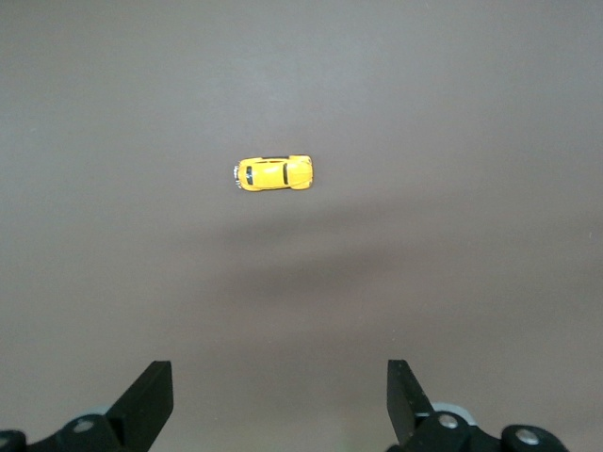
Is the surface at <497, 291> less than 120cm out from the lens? Yes.
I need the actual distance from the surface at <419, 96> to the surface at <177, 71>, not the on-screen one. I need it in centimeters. Roughly 33.8cm in a straight line.
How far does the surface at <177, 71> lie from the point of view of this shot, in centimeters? Estimated at 49.8cm.
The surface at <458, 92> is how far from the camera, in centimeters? The depth is 51.2cm.
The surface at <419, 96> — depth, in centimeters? Roughly 51.3cm.
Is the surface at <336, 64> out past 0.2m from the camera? Yes.
